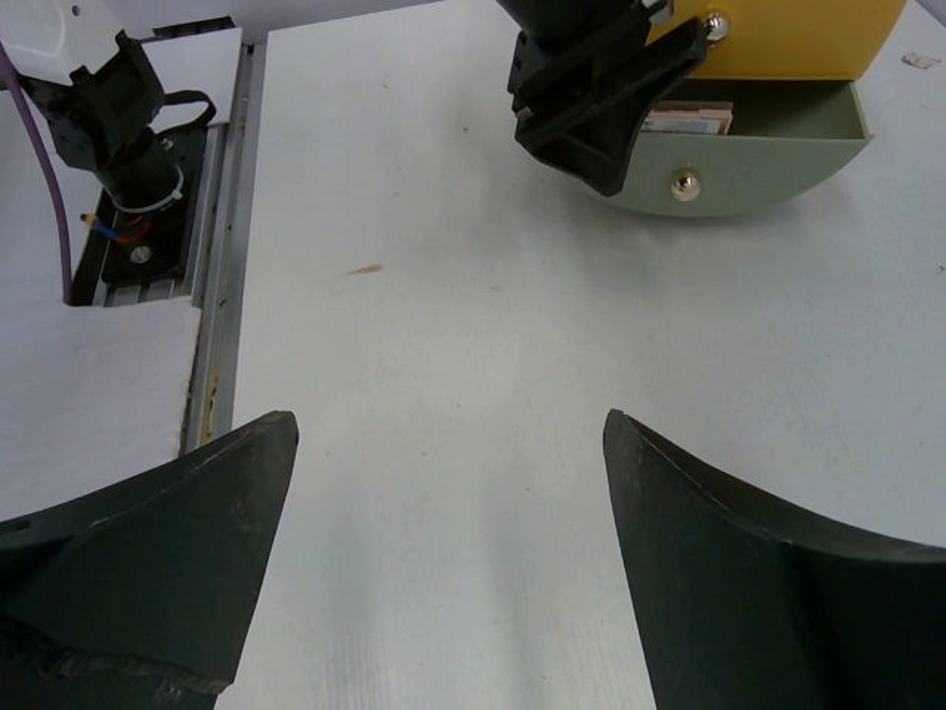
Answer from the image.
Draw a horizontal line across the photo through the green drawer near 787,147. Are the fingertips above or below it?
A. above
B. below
B. below
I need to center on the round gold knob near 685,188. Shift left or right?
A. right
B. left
A. right
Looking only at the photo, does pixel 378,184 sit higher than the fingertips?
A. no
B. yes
B. yes
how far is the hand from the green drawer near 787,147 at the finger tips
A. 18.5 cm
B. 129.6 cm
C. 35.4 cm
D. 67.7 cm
C. 35.4 cm
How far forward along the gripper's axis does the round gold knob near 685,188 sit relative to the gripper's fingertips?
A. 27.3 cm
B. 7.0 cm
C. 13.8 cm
A. 27.3 cm
